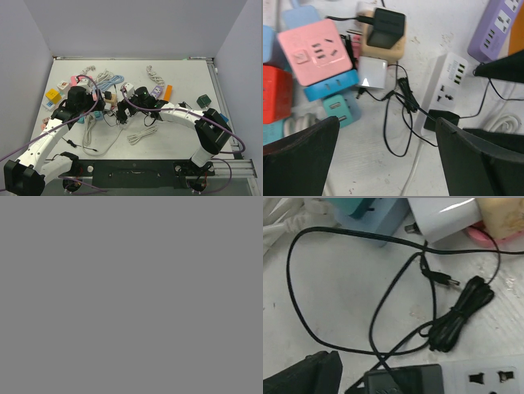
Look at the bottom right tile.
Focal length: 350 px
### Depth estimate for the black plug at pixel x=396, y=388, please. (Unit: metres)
0.190 metres

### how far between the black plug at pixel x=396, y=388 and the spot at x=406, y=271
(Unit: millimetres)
122 millimetres

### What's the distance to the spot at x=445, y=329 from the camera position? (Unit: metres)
0.258 metres

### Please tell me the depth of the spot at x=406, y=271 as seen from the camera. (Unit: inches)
11.4 inches

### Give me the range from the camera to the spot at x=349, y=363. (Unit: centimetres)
29.0 centimetres

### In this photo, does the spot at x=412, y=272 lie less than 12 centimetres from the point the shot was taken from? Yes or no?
No

